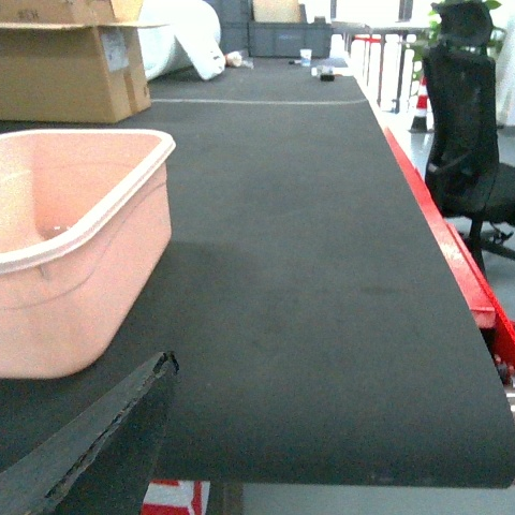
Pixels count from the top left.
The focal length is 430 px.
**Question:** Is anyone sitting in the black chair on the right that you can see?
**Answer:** No, it's empty.

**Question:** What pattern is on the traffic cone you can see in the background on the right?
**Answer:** Red and white bands.

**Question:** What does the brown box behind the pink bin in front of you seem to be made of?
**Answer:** It seems to be made of cardboard.

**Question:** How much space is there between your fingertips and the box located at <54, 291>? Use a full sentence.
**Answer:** The distance from the fingertips to the box located at <54, 291> is 29.6 centimeters.

